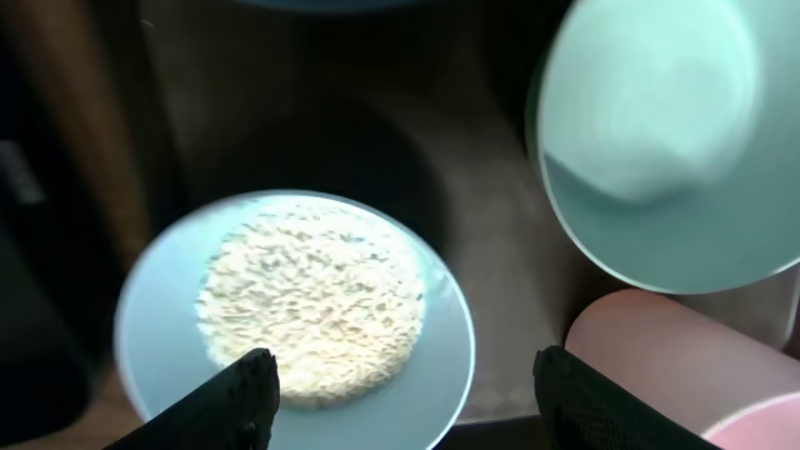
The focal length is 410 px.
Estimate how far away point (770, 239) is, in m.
0.14
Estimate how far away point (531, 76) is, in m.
0.16
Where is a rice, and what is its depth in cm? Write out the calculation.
Position in the image: (313, 291)
Edge pixels: (212, 263), (413, 343)
Span in pixels = sqrt((413 - 212)**2 + (343 - 263)**2) = 216 px
Actual span ~ 9.1 cm
Distance from the camera = focal length * actual span / span in pixels = 410 * 9.1 / 216 = 17.3 cm
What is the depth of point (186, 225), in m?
0.12
